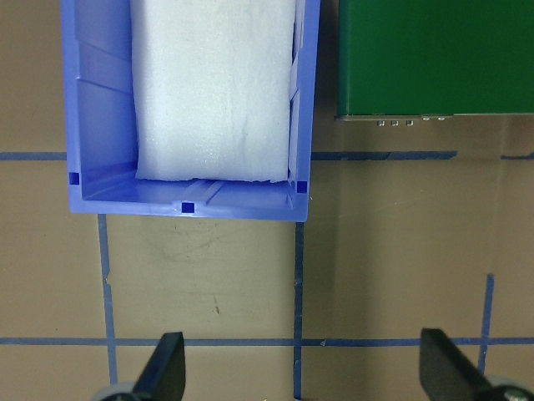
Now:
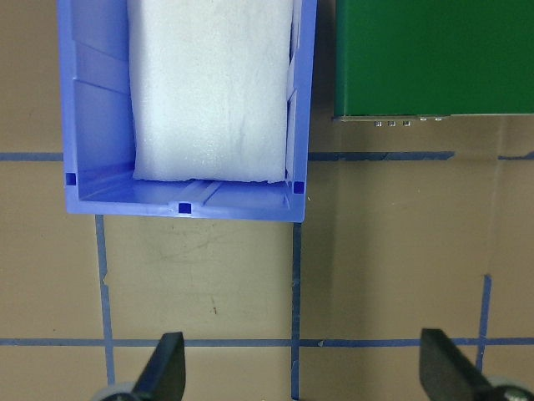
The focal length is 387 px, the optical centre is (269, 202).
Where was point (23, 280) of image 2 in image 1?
[26, 279]
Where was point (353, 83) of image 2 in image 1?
[356, 83]
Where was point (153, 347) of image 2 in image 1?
[153, 347]
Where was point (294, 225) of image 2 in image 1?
[297, 224]
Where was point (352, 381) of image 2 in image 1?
[354, 380]
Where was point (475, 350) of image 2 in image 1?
[477, 350]
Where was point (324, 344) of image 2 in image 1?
[327, 344]
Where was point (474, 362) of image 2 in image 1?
[476, 362]
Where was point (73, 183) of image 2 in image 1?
[77, 182]
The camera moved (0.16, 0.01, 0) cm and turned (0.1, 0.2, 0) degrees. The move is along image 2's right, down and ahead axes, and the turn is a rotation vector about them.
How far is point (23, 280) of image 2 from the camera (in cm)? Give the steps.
In image 1: (26, 279)
Lens distortion: small
Corrected for the turn = (26, 279) rotated by (-0.1, -0.2, 0) degrees = (24, 280)
Disparity in x = 24 - 23 = 1 px, too small to triangulate
Estimated depth ≈ 48.2 cm
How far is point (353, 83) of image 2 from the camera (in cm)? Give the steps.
In image 1: (356, 83)
Lens distortion: small
Corrected for the turn = (356, 83) rotated by (-0.1, -0.2, 0) degrees = (355, 84)
Disparity in x = 355 - 353 = 2 px, too small to triangulate
Estimated depth ≈ 37.2 cm
